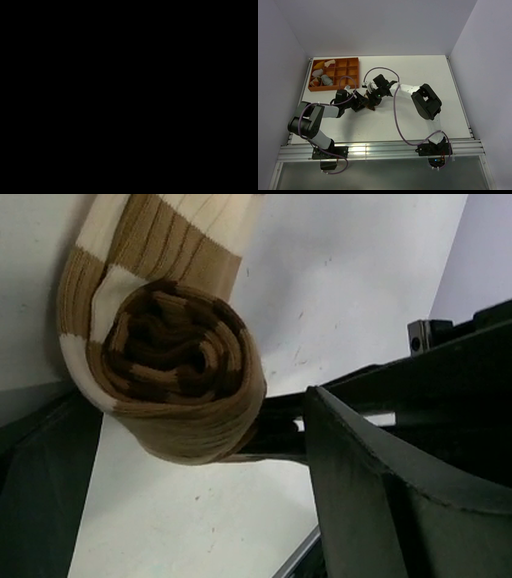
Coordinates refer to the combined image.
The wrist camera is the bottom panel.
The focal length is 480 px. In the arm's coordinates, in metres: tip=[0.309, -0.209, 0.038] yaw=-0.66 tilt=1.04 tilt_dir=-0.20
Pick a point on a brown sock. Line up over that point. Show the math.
Brown sock: pixel (175, 348)
Spot straight below the gripper: (128, 364)
Offset right in the picture ≈ -0.007 m, after correcting for the viewing angle (in raw pixels, the point is right of the landing spot)
Offset up in the picture ≈ 0.019 m
Picture right, in the arm's axes = (cos(yaw), sin(yaw)) = (cos(-0.66), sin(-0.66)) = (0.790, -0.613)
Picture up, in the arm's axes = (-sin(yaw), cos(yaw)) = (0.613, 0.790)
Move = offset right × picture right + offset up × picture up = -0.007 × (0.790, -0.613) + 0.019 × (0.613, 0.790) = (0.006, 0.019) m
Target = tip + move = (0.309, -0.209) + (0.006, 0.019) = (0.315, -0.190) m
Length of the move = √(0.006² + 0.019²) = 0.01992 m
Lined up to begin with (within 0.02 m)? 0.01992 < 0.02, so yes
